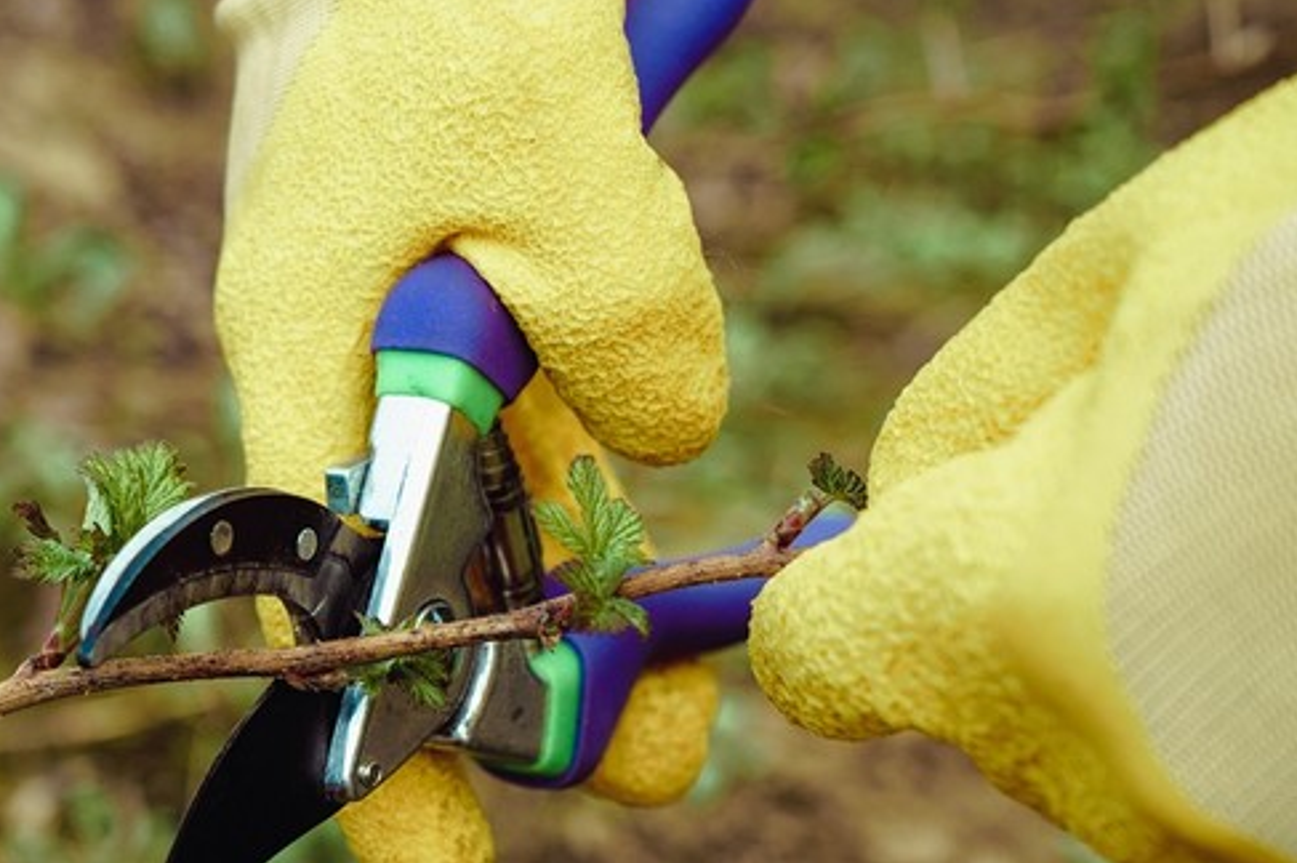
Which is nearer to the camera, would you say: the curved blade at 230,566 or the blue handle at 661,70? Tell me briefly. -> The curved blade, it seems.
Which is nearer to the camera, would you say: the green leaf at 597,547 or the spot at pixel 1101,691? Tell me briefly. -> The spot at pixel 1101,691, it seems.
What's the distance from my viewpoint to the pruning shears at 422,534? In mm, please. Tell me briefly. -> 350 mm from the camera.
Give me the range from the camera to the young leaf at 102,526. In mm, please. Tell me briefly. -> Roughly 317 mm.
